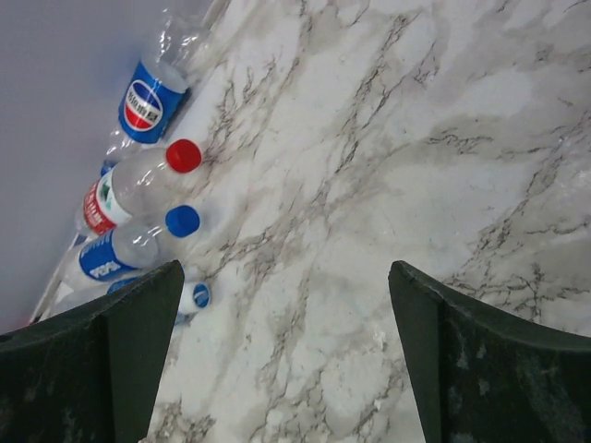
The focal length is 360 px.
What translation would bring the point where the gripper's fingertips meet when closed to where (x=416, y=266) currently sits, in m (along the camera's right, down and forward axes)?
(0.090, 0.010, 0.107)

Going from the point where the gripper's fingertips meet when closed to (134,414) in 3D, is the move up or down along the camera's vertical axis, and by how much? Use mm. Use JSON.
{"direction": "down", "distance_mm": 38}

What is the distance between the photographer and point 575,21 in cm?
20.7

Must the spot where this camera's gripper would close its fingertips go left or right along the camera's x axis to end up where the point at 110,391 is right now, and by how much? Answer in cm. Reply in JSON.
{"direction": "left", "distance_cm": 4.4}

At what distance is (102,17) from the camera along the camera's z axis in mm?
352

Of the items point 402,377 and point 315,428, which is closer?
point 402,377

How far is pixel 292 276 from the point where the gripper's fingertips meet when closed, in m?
0.172

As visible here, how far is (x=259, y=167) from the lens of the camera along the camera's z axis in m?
0.345

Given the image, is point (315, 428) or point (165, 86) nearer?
point (315, 428)

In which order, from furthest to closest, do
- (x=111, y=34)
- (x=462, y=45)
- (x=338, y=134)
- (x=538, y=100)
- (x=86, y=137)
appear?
(x=86, y=137) > (x=111, y=34) > (x=338, y=134) > (x=462, y=45) > (x=538, y=100)

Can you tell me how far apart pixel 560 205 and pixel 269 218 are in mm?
220

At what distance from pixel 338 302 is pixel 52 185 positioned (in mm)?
418

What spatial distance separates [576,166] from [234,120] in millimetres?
286

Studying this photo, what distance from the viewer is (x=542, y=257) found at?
0.699ft

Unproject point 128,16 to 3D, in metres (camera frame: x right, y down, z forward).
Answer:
(-0.173, -0.212, 0.364)

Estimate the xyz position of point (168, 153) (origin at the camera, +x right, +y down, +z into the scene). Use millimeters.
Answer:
(-125, -68, 348)

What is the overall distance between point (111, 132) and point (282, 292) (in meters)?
0.317

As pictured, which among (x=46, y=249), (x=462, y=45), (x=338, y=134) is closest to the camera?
(x=462, y=45)

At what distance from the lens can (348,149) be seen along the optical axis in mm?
290

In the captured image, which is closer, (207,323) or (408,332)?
(408,332)

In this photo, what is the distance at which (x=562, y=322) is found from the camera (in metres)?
0.206

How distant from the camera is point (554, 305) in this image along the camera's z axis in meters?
0.209

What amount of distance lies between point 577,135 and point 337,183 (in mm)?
158

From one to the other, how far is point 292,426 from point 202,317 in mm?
143

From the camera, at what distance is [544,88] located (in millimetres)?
215

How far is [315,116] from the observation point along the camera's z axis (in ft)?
1.016

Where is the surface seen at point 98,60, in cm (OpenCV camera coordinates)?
(-21.4, -17.5, 38.2)
